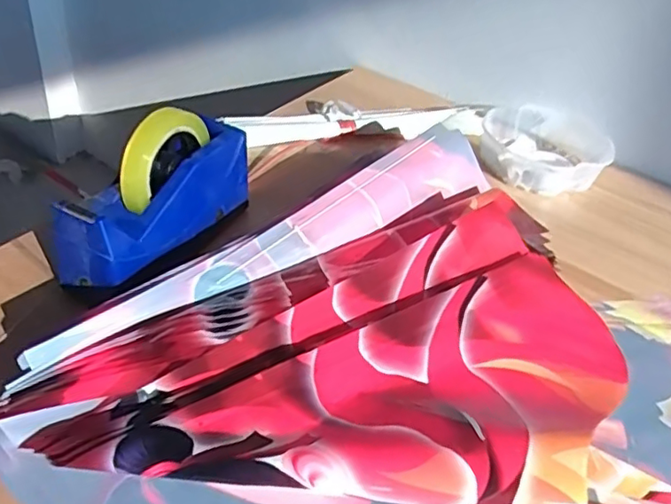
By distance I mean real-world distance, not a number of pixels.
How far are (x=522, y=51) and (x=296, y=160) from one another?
1.431 ft

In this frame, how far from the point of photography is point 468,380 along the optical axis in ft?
1.561

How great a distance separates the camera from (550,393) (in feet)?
1.535

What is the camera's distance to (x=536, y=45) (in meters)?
0.916

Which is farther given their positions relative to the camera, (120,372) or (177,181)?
(177,181)

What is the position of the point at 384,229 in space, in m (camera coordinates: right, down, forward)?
(0.048, -0.022, 0.591)

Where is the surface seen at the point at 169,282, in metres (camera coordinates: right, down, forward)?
(-0.131, 0.024, 0.460)

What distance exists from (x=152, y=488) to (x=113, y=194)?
0.239m

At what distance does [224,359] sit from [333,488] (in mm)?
129

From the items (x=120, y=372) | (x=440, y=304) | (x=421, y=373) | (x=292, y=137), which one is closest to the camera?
(x=120, y=372)

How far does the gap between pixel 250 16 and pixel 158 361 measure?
86.3cm

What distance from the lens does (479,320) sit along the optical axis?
20.45 inches

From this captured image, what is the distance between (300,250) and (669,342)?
351 millimetres

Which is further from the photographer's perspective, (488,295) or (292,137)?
(292,137)

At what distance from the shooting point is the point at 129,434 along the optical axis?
1.285 ft

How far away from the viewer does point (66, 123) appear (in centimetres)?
145.4

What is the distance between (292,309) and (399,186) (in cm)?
20.7

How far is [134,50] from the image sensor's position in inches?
50.01

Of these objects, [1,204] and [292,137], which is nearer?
[292,137]

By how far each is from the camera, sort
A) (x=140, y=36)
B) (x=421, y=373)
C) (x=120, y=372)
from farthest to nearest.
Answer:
(x=140, y=36)
(x=421, y=373)
(x=120, y=372)

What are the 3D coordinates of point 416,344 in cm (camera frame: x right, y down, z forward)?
(6.6, 7.6, 48.8)

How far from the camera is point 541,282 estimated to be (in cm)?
56.6

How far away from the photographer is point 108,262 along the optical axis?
1.526 feet
